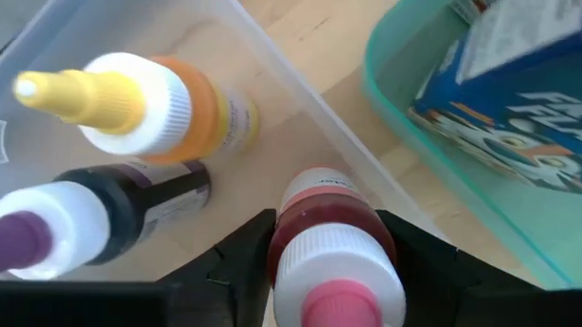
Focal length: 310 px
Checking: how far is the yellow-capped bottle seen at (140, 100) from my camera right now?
approximately 7.7 centimeters
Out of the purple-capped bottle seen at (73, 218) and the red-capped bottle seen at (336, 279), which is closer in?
the red-capped bottle
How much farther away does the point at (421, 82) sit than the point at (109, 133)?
approximately 8.5 centimeters
